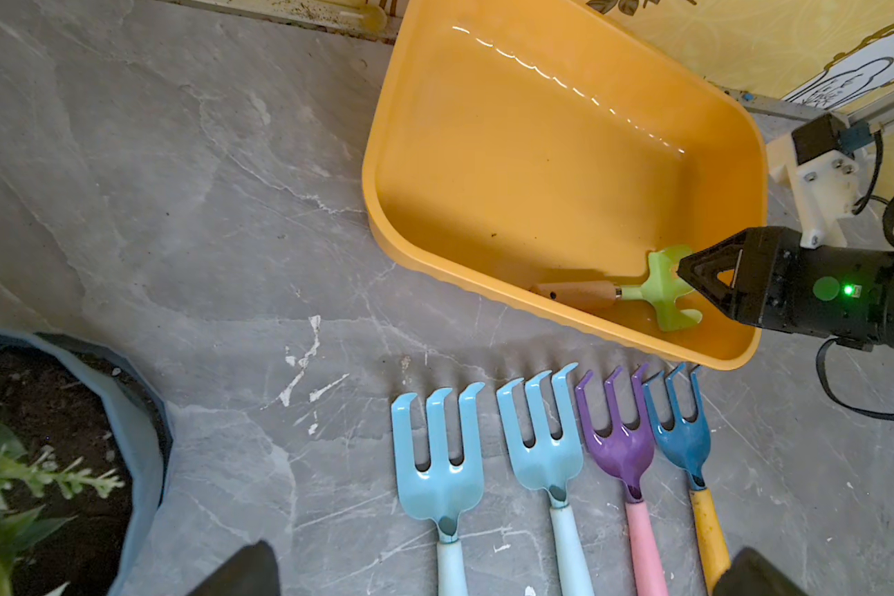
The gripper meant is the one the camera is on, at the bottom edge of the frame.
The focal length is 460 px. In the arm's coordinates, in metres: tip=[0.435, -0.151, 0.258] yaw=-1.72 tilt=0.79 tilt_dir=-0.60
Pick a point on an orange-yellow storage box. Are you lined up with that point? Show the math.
Orange-yellow storage box: at (541, 146)
Where the gripper would land if it went straight down: (342, 470)
Error right in the image ≈ 0.156 m
Error up in the image ≈ 0.260 m
Image right, in the arm's axes = (cos(yaw), sin(yaw)) = (cos(-1.72), sin(-1.72)) = (-0.149, -0.989)
Image up, in the arm's axes = (-sin(yaw), cos(yaw)) = (0.989, -0.149)
Move = error right · image right + error up · image up = 0.156 · (-0.149, -0.989) + 0.260 · (0.989, -0.149) = (0.234, -0.193) m
New position = tip + move = (0.435, -0.151) + (0.234, -0.193) = (0.669, -0.344) m
Length of the move = √(0.234² + (-0.193)²) = 0.303 m
Lined up (within 0.02 m)? 0.303 ≥ 0.02, so no
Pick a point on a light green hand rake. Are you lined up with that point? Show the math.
Light green hand rake: at (662, 289)
Where the gripper would land if it went straight down: (342, 470)
Error right in the image ≈ 0.261 m
Error up in the image ≈ 0.138 m
Image right, in the arm's axes = (cos(yaw), sin(yaw)) = (cos(-1.72), sin(-1.72)) = (-0.149, -0.989)
Image up, in the arm's axes = (-sin(yaw), cos(yaw)) = (0.989, -0.149)
Move = error right · image right + error up · image up = 0.261 · (-0.149, -0.989) + 0.138 · (0.989, -0.149) = (0.098, -0.279) m
New position = tip + move = (0.435, -0.151) + (0.098, -0.279) = (0.533, -0.430) m
Length of the move = √(0.098² + (-0.279)²) = 0.296 m
Lined up (within 0.02 m)? 0.296 ≥ 0.02, so no
